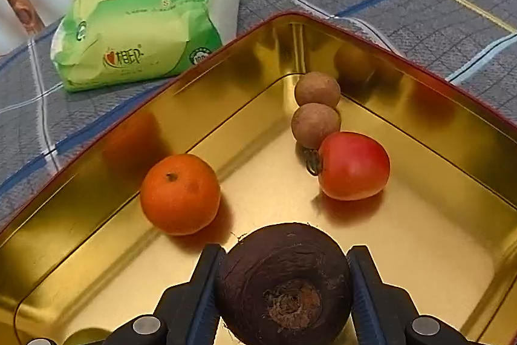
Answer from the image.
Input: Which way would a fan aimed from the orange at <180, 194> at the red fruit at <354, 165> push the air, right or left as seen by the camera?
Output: right
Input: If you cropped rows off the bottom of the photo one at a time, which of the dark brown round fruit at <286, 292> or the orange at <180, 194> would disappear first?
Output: the dark brown round fruit
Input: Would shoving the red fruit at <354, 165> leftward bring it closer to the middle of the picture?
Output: yes
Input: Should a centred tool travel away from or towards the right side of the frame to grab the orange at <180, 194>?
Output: away from
